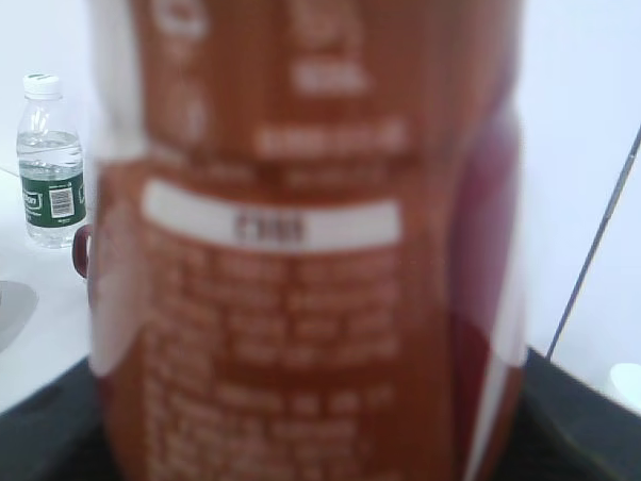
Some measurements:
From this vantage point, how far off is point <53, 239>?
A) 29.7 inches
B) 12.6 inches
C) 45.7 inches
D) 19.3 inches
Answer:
D) 19.3 inches
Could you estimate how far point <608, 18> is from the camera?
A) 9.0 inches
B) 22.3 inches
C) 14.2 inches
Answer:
C) 14.2 inches
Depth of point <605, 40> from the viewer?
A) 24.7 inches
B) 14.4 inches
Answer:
B) 14.4 inches
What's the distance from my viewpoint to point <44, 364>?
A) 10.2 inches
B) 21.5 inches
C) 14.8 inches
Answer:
C) 14.8 inches
